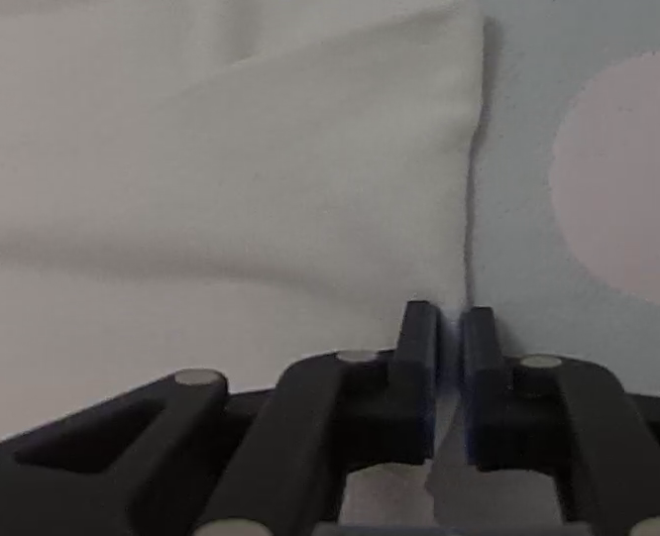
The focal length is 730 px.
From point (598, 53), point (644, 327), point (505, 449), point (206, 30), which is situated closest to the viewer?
point (505, 449)

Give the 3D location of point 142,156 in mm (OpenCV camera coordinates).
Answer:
(-55, -31, 210)

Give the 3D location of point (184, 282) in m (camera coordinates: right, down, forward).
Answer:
(-0.039, 0.005, 0.196)

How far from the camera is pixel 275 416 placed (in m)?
0.087

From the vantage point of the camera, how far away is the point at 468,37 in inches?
7.49

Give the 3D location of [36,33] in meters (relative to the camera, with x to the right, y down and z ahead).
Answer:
(-0.104, -0.076, 0.235)

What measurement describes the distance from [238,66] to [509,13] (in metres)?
0.080

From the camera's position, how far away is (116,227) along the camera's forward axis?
20.6 cm

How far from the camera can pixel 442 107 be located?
18.9cm

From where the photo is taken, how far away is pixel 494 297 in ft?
0.572

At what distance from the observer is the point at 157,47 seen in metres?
0.219

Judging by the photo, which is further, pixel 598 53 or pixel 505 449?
pixel 598 53

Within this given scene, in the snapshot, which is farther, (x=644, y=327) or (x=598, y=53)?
(x=598, y=53)

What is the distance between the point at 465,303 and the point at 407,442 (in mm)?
83

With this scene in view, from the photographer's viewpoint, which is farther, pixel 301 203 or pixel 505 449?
pixel 301 203

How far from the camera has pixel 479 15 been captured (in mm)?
192

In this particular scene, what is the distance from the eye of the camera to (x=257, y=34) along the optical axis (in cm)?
21.1

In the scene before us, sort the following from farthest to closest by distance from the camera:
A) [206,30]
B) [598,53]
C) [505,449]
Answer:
[206,30], [598,53], [505,449]

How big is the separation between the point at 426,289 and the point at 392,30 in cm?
7.4

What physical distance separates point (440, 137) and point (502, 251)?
0.034 m

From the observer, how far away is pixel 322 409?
0.088m
